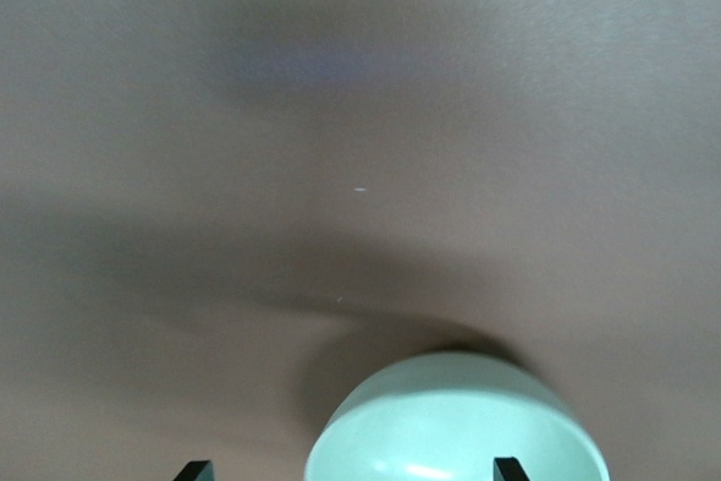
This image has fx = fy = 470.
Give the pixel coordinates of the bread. No bread in view, so I can't say.
